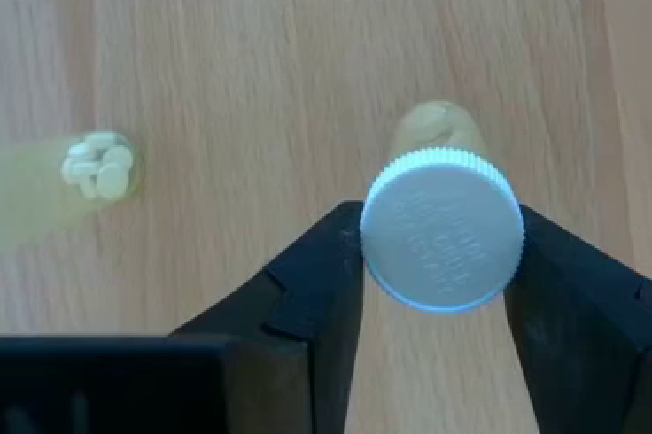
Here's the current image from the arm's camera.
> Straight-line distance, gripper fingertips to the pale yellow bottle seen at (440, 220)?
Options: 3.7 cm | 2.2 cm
2.2 cm
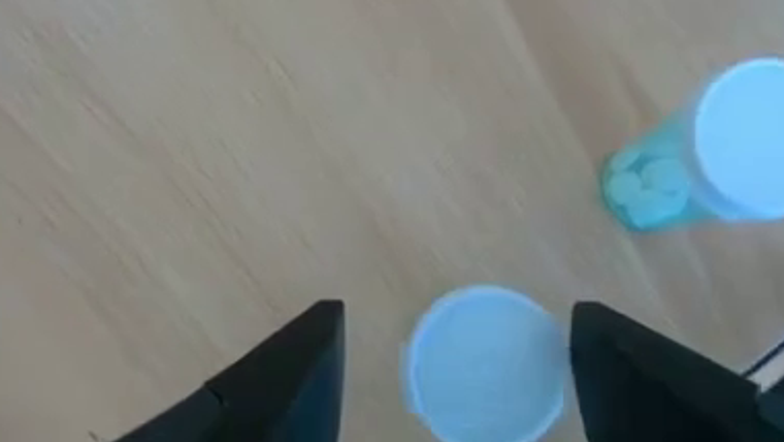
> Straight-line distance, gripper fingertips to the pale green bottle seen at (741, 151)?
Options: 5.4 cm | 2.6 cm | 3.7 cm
5.4 cm
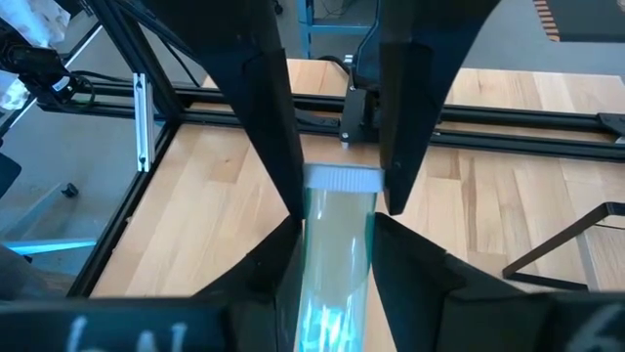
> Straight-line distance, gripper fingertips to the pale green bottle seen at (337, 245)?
1.7 cm
